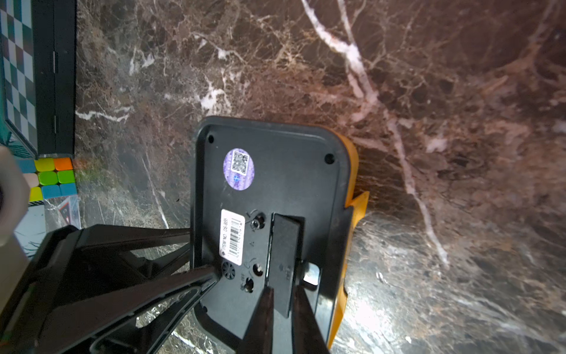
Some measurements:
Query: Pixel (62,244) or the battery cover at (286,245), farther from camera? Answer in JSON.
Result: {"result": "pixel (62,244)"}
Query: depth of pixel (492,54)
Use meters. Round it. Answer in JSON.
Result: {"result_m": 0.09}
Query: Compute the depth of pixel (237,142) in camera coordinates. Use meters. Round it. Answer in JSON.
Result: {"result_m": 0.12}
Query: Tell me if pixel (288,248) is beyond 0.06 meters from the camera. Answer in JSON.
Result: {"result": true}
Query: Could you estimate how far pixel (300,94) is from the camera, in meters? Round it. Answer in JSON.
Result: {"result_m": 0.13}
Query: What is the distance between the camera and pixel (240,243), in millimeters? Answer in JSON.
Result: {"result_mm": 126}
